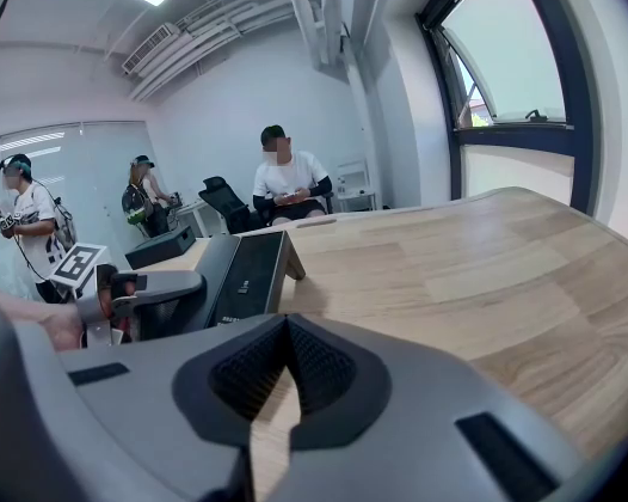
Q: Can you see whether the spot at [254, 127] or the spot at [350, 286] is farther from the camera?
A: The spot at [254, 127]
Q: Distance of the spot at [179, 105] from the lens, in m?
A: About 1.78 metres
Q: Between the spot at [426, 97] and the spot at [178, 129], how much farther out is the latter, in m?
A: About 1.12 metres
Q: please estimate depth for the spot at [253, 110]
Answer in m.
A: About 1.85 metres
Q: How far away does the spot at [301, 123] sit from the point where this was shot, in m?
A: About 1.92 metres
